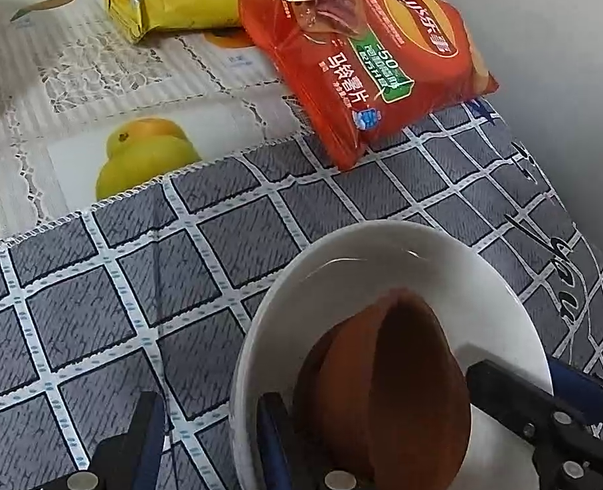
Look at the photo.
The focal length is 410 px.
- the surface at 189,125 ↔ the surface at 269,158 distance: 4.6 centimeters
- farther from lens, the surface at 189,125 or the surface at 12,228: the surface at 189,125
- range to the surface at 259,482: 8.5 centimeters
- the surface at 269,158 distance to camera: 20.8 centimeters
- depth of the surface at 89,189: 16.9 centimeters
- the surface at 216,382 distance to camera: 14.8 centimeters
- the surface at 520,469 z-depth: 11.9 centimeters
